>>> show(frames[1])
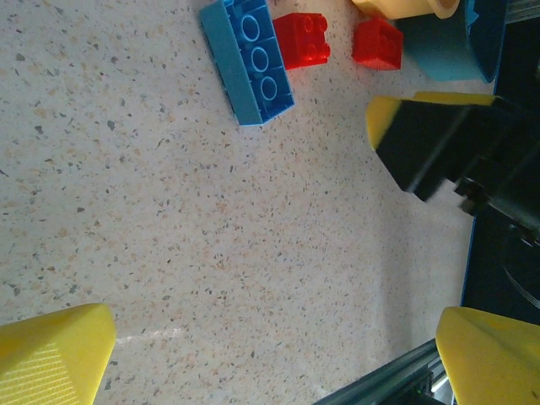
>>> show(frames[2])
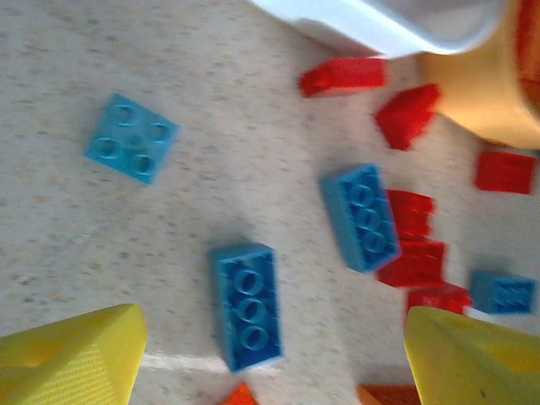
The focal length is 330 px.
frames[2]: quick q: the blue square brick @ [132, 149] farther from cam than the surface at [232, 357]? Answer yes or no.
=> No
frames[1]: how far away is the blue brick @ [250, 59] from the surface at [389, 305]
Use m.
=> 0.344 meters
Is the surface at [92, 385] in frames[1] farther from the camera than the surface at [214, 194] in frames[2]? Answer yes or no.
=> No
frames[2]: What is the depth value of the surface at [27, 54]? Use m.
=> 0.143 meters
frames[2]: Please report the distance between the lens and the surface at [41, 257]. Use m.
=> 0.152 meters
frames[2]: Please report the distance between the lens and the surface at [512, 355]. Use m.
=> 0.069 meters
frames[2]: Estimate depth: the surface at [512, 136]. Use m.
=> 0.231 meters
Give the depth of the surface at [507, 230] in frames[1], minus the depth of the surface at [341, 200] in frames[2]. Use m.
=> 0.484 meters
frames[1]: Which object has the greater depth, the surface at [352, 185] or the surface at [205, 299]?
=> The surface at [352, 185]
